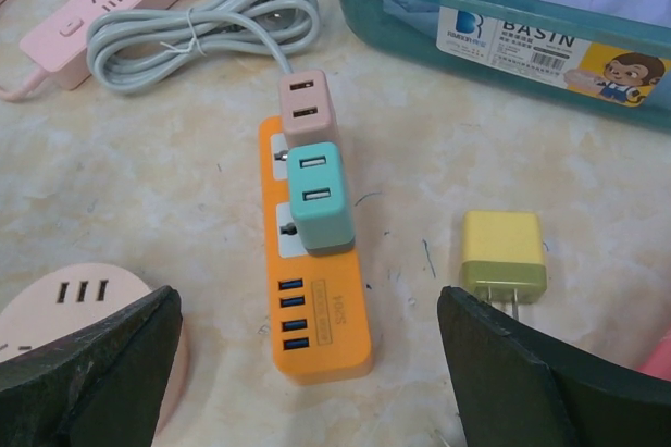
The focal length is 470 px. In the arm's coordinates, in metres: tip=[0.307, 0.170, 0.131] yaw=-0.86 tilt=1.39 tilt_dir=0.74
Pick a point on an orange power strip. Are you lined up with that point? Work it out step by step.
Orange power strip: at (320, 328)
Going straight down, the gripper lands at: (340, 363)
Error right in the picture ≈ -0.009 m
Error up in the picture ≈ 0.017 m
Picture right, in the arm's axes = (cos(yaw), sin(yaw)) = (cos(-0.86), sin(-0.86)) = (0.652, -0.758)
Picture up, in the arm's axes = (-sin(yaw), cos(yaw)) = (0.758, 0.652)
Move = error right · picture right + error up · picture up = -0.009 · (0.652, -0.758) + 0.017 · (0.758, 0.652) = (0.007, 0.018) m
Goal = tip + move = (0.307, 0.170) + (0.007, 0.018) = (0.314, 0.188) m
Length of the move = √(0.007² + 0.018²) = 0.019 m
Lined up (within 0.02 m)? 0.019 < 0.02, so yes
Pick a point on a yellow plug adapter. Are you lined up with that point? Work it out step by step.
Yellow plug adapter: at (502, 269)
Going straight down, the gripper lands at: (340, 363)
Error right in the picture ≈ 0.084 m
Error up in the picture ≈ 0.045 m
Picture right, in the arm's axes = (cos(yaw), sin(yaw)) = (cos(-0.86), sin(-0.86)) = (0.652, -0.758)
Picture up, in the arm's axes = (-sin(yaw), cos(yaw)) = (0.758, 0.652)
Move = error right · picture right + error up · picture up = 0.084 · (0.652, -0.758) + 0.045 · (0.758, 0.652) = (0.089, -0.034) m
Goal = tip + move = (0.307, 0.170) + (0.089, -0.034) = (0.396, 0.136) m
Length of the move = √(0.089² + (-0.034)²) = 0.095 m
Lined up (within 0.02 m)? 0.095 ≥ 0.02, so no
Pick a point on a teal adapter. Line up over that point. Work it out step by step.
Teal adapter: at (320, 206)
Going straight down, the gripper lands at: (340, 363)
Error right in the picture ≈ -0.003 m
Error up in the picture ≈ 0.058 m
Picture right, in the arm's axes = (cos(yaw), sin(yaw)) = (cos(-0.86), sin(-0.86)) = (0.652, -0.758)
Picture up, in the arm's axes = (-sin(yaw), cos(yaw)) = (0.758, 0.652)
Move = error right · picture right + error up · picture up = -0.003 · (0.652, -0.758) + 0.058 · (0.758, 0.652) = (0.042, 0.040) m
Goal = tip + move = (0.307, 0.170) + (0.042, 0.040) = (0.349, 0.210) m
Length of the move = √(0.042² + 0.040²) = 0.058 m
Already lined up (within 0.02 m)? 0.058 ≥ 0.02, so no
